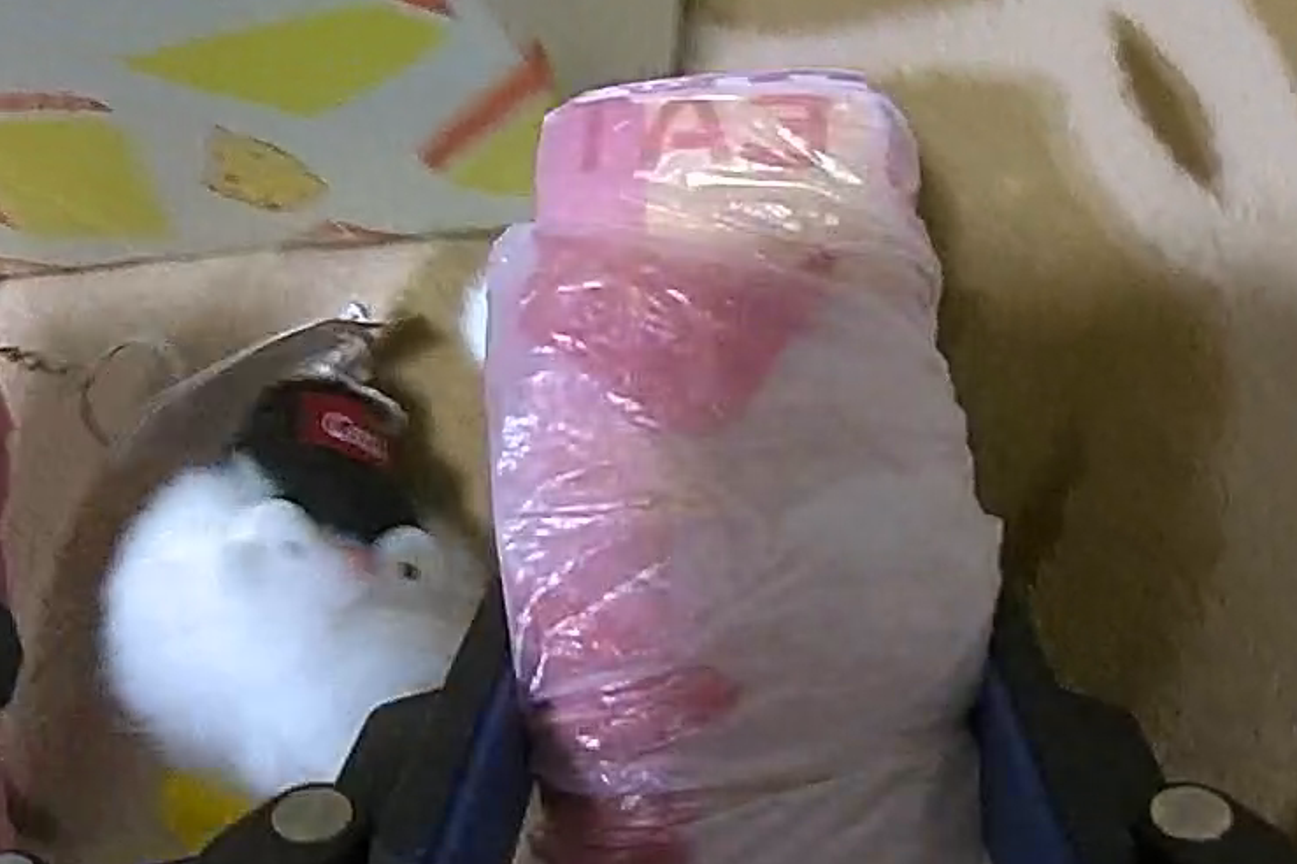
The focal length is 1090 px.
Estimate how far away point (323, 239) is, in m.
0.195
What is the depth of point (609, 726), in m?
0.096
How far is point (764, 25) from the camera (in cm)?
19.5
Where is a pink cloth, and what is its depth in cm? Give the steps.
Pixel: (750, 548)
Opposite edges: (525, 683), (983, 640)
Size in pixels = √((983 − 525)² + (683 − 640)²) = 460 px
Real size ≈ 4.4 cm
Distance = focal length × real size ÷ size in pixels = 1090 × 4.4 ÷ 460 = 10.4 cm
